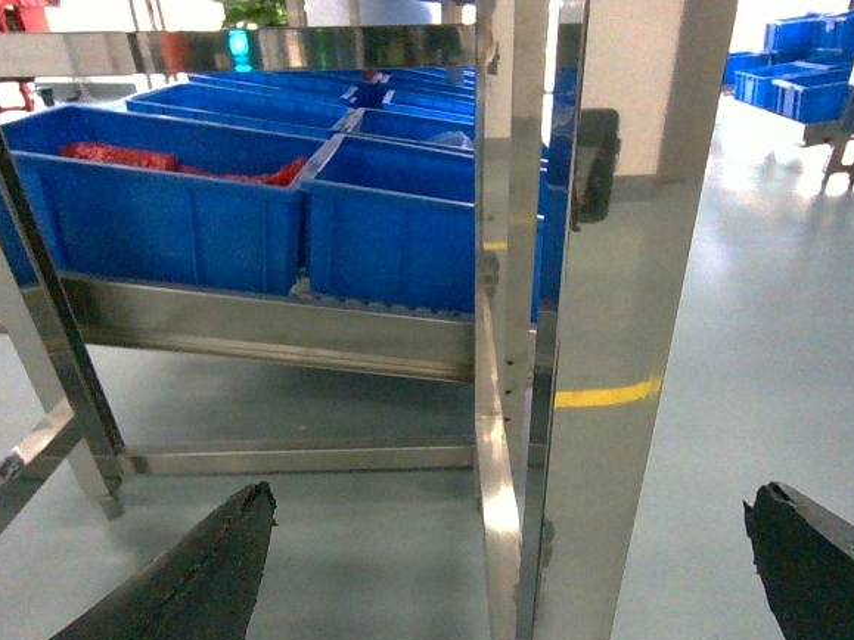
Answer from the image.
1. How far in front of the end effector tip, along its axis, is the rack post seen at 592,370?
Around 8.9 cm
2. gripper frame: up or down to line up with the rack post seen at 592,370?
Down
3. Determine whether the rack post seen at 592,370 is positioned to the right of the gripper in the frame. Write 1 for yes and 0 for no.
1
